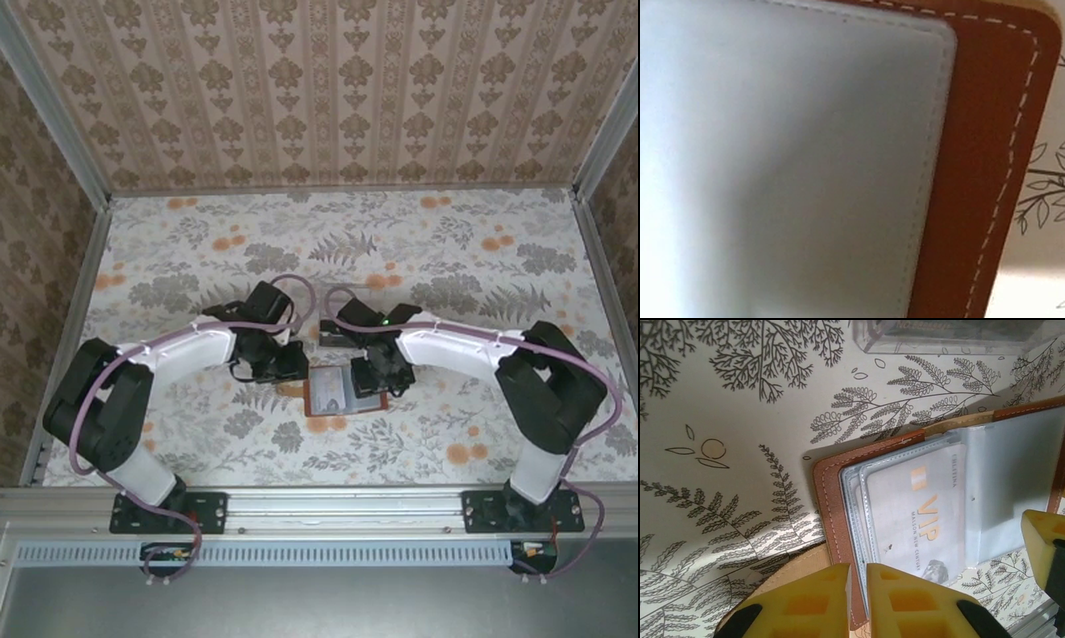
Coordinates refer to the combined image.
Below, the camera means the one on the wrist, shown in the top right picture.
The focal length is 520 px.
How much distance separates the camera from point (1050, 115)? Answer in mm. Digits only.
97
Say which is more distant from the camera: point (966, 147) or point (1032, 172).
point (1032, 172)
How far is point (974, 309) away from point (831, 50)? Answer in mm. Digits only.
49
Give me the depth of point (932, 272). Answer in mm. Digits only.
86
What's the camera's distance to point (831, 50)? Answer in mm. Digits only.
76
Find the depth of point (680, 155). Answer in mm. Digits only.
88
